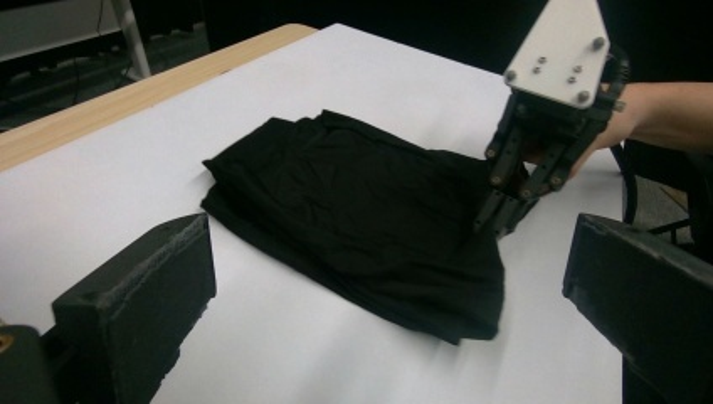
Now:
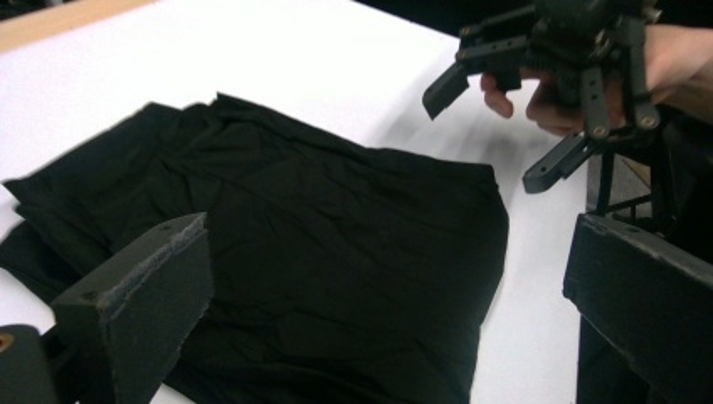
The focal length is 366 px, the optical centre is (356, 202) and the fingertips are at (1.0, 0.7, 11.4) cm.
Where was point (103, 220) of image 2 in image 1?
[266, 185]
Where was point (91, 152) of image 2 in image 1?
[244, 146]
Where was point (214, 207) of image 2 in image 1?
[334, 180]
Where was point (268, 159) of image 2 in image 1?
[363, 153]
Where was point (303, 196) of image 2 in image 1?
[391, 176]
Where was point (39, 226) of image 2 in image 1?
[228, 185]
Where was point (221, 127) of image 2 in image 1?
[326, 132]
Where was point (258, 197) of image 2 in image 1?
[361, 177]
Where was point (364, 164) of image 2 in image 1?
[429, 159]
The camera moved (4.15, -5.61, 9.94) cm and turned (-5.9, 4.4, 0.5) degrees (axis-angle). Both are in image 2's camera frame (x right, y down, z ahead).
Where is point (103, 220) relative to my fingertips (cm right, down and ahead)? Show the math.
Match in image 1: (266, 185)
Lens distortion: small
With the camera's turn undone = (266, 185) rotated by (5.9, -4.4, -0.5) degrees = (234, 147)
Parallax in x = 234 - 103 = 131 px
Pixels from centre = 234 - 356 = -122 px
Depth = (focal length · move right - pixels from centre · move ahead) / parallax = (366 · 4.15 - (-122) · 9.94) / 131 = (1518.9 - (-1212.68)) / 131 = 2731.58 / 131 = 20.9 cm
Right of the camera = (x - centre x) · depth / focal length = (103 - 356) · 20.9 / 366 = -14.4 cm
Down from the camera = (y - centre y) · depth / focal length = (220 - 202) · 20.9 / 366 = 1.0 cm
From the fingertips = (right, down, depth) - fingertips = (-14.4, 1.0, 20.9) - (1.0, 0.7, 11.4) = (-15.4, 0.3, 9.5) cm
Would closing now pinch that exact spot? no
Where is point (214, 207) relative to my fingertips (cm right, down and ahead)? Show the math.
Match in image 1: (334, 180)
Lens distortion: small
With the camera's turn undone = (334, 180) rotated by (5.9, -4.4, -0.5) degrees = (305, 142)
Parallax in x = 305 - 214 = 91 px
Pixels from centre = 305 - 356 = -51 px
Depth = (focal length · move right - pixels from centre · move ahead) / parallax = (366 · 4.15 - (-51) · 9.94) / 91 = (1518.9 - (-506.94)) / 91 = 2025.84 / 91 = 22.3 cm
Right of the camera = (x - centre x) · depth / focal length = (214 - 356) · 22.3 / 366 = -8.7 cm
Down from the camera = (y - centre y) · depth / focal length = (207 - 202) · 22.3 / 366 = 0.3 cm
From the fingertips = (right, down, depth) - fingertips = (-8.7, 0.3, 22.3) - (1.0, 0.7, 11.4) = (-9.7, -0.4, 10.9) cm
Would closing now pinch that exact spot? no
